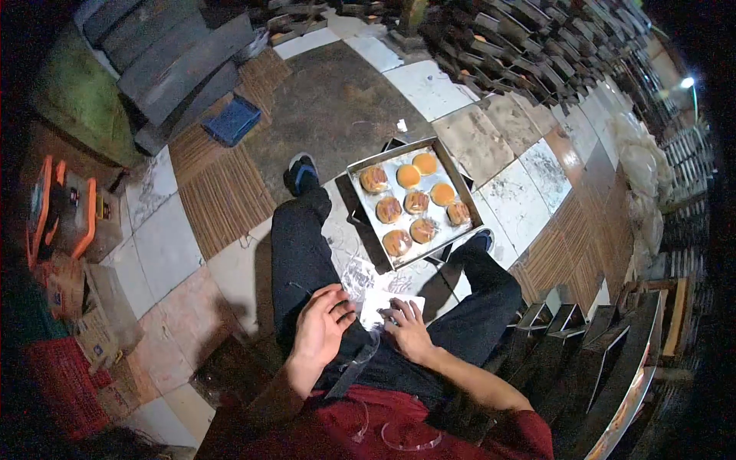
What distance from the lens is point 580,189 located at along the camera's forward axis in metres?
1.107

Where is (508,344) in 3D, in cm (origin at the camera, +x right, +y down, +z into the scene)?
(41.6, 32.7, 52.4)

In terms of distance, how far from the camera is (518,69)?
2.919 ft

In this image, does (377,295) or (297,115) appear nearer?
(377,295)

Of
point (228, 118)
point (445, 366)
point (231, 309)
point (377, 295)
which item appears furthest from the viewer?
point (228, 118)

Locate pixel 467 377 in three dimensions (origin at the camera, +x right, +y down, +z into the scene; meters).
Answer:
(0.190, 0.267, 0.337)

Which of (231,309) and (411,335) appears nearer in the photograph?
(411,335)

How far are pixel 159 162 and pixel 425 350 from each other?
139.0cm

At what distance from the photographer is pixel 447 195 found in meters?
0.882

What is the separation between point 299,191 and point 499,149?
1035 millimetres

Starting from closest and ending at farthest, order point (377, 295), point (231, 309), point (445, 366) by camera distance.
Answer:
point (445, 366) → point (377, 295) → point (231, 309)

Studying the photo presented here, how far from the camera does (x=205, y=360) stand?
68.3 cm

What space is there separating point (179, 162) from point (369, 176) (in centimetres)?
95.4

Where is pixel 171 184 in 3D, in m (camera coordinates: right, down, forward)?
(-0.925, -0.222, 0.837)

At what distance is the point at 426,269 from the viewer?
898 mm

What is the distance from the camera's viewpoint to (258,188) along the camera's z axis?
0.896 metres

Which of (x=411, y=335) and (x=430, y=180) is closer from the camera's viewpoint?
(x=411, y=335)

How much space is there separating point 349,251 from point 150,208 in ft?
3.346

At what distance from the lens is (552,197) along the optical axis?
3.435 ft

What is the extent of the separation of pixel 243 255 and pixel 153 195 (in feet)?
2.069

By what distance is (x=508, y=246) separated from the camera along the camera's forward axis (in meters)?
0.958

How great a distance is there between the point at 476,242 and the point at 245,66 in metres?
1.482

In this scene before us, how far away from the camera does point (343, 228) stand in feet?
2.981
